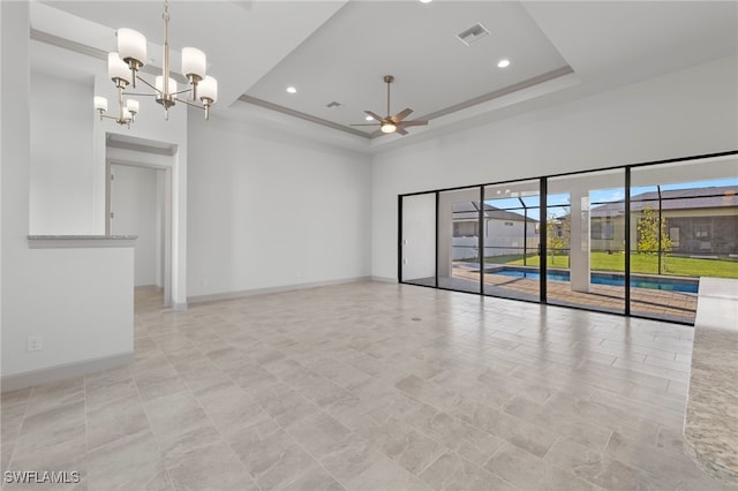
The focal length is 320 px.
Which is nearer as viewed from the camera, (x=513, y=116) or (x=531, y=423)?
(x=531, y=423)

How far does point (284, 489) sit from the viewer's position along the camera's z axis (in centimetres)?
165

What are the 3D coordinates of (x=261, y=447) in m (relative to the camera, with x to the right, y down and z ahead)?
(-0.67, 1.26, 1.96)

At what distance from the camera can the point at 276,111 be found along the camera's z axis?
6.48 meters

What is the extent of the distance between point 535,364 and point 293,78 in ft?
17.6

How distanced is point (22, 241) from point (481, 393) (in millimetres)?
4076

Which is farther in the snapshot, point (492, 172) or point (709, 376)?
point (492, 172)

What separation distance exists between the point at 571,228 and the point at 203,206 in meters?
7.92

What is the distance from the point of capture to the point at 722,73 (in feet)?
13.7

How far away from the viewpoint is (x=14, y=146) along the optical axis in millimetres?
2623

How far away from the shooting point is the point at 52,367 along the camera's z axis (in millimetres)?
2803

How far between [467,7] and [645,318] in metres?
5.08

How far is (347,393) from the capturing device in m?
2.63

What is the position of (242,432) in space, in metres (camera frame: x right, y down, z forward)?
(-0.84, 1.25, 2.11)

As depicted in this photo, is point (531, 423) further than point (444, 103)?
No

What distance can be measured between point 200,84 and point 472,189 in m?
6.42

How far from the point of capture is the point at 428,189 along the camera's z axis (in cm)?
776

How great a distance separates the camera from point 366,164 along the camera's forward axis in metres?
9.00

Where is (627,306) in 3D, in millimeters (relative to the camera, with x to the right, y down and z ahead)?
(4118, 963, 5027)

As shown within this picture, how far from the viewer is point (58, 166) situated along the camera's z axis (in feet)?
15.3

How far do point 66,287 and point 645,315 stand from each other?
24.4 ft

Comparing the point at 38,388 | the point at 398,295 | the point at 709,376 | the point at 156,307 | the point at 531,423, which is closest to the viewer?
the point at 709,376

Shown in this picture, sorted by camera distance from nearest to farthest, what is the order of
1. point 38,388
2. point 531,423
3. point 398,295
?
point 531,423 → point 38,388 → point 398,295
